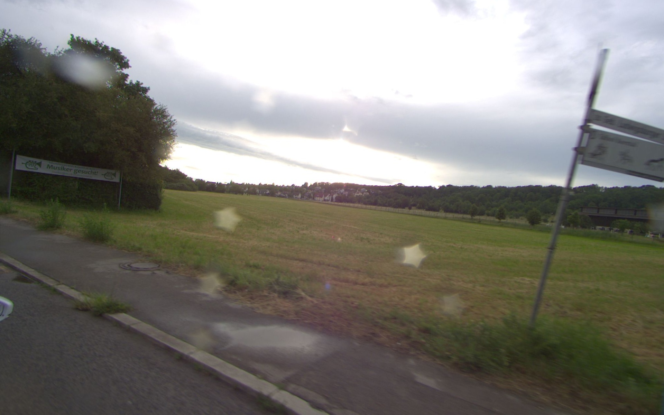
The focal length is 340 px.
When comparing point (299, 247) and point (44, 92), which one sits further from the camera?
point (44, 92)

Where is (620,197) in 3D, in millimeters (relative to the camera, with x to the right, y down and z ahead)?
(3341, -215, 3978)

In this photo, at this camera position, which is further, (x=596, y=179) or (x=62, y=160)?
(x=62, y=160)

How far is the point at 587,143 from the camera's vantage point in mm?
3836

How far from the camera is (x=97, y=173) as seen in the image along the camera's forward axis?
19.7 m

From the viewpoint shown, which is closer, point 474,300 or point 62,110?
point 474,300

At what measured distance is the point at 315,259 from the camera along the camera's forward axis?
9.00 metres

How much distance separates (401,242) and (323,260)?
12.5 metres

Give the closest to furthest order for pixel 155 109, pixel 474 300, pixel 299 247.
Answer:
pixel 474 300 < pixel 299 247 < pixel 155 109

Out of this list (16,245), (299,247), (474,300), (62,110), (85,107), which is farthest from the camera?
(85,107)

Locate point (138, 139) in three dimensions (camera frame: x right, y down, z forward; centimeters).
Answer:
(-1181, -451, 2063)

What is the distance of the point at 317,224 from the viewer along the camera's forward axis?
30194 mm

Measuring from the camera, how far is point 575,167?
3.83m

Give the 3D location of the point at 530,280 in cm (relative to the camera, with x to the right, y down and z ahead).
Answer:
(555, 173, 960)

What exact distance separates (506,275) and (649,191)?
674cm

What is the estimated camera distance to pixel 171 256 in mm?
6960

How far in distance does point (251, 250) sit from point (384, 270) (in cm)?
386

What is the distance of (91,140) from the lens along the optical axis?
18350 millimetres

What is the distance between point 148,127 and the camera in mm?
20656

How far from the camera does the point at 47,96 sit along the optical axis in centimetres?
1663

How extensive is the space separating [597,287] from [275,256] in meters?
9.29

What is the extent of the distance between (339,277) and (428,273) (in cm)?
291

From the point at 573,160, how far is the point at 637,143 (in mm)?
791
